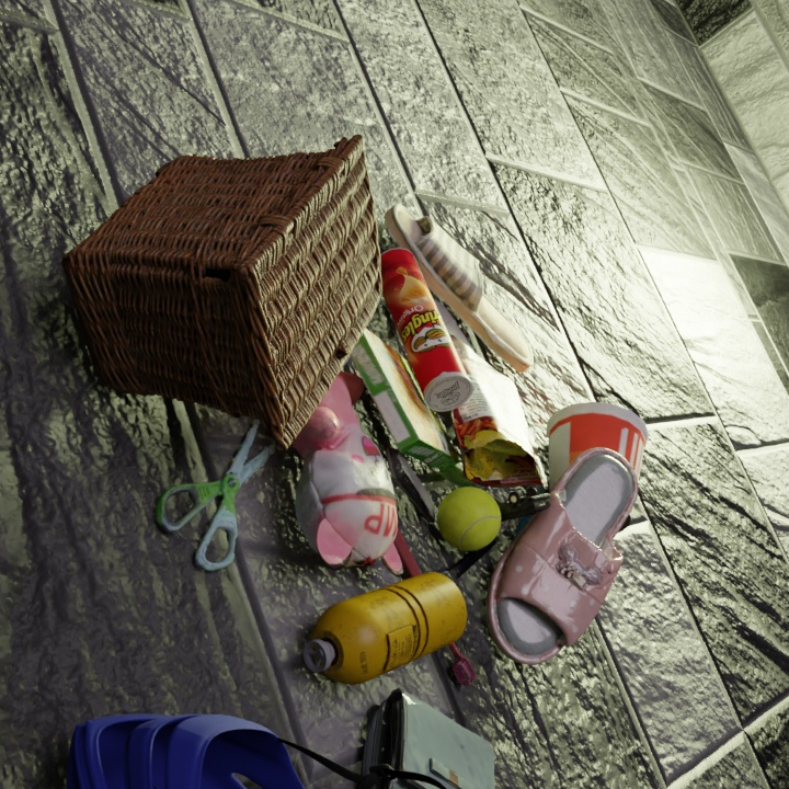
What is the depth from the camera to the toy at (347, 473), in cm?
90.4
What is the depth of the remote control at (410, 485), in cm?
97.9
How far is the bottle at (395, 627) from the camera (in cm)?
86.4
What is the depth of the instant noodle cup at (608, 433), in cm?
120.9
